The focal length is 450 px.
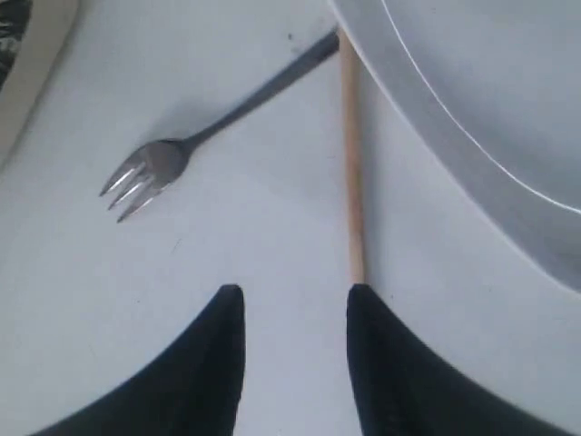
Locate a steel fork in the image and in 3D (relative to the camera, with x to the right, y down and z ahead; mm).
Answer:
(146, 173), at (-71, -12, 222)

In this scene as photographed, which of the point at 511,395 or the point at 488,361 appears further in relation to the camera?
the point at 488,361

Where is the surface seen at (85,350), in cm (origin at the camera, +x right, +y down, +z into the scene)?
(-10.0, 7.5, 22.2)

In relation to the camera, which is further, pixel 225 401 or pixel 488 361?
pixel 488 361

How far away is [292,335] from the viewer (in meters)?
0.205

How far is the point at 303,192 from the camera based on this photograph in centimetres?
20.9

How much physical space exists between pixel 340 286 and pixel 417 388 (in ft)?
0.414

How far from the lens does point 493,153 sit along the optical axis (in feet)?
0.638

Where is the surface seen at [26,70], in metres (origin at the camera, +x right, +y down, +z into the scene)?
(-0.122, -0.059, 0.211)

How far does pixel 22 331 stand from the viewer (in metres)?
0.229

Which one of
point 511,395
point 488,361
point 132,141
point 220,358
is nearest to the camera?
point 511,395

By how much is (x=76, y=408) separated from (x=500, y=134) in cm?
18.7

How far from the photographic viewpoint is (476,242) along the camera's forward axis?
0.194m

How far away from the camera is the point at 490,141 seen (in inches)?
7.68

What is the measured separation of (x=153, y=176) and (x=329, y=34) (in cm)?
10.9

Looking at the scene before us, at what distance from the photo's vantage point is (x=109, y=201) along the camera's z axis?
22.6cm

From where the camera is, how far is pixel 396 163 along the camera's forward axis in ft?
0.663

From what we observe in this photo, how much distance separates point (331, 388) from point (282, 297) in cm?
4.5
